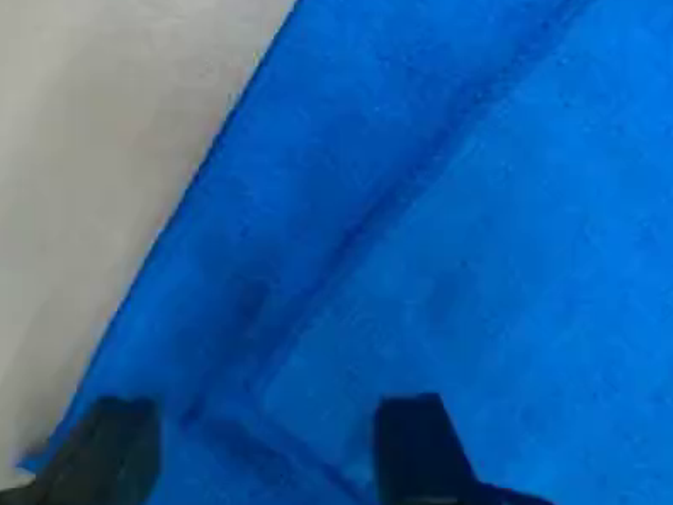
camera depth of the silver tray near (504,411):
not in the image
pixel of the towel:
(529,220)
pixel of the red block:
not in view
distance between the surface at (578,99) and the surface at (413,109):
0.044 meters
